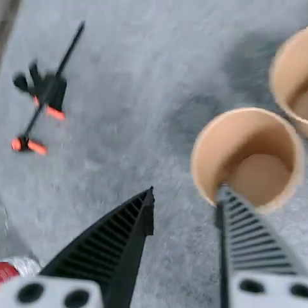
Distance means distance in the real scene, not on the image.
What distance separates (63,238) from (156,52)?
0.237m

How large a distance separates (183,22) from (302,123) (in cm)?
18.9

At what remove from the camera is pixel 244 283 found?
7.6cm

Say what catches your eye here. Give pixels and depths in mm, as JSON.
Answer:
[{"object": "upright paper cup", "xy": [249, 161], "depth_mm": 275}]

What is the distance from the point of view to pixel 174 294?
0.281m

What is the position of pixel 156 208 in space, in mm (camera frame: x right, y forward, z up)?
(2, 300, -57)

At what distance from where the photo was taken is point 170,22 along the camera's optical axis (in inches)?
13.22

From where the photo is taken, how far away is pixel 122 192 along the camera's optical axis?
0.315 meters

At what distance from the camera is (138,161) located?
1.038 ft

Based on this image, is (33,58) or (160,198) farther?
(33,58)

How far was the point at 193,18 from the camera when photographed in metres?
0.327

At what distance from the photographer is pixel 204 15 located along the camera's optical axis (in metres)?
0.323

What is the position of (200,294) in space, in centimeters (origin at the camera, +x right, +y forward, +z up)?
(4.4, 27.2, -13.2)

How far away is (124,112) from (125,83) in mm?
36

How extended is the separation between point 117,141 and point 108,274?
0.817ft

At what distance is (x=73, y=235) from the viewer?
327 mm

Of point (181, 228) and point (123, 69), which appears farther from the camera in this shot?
point (123, 69)
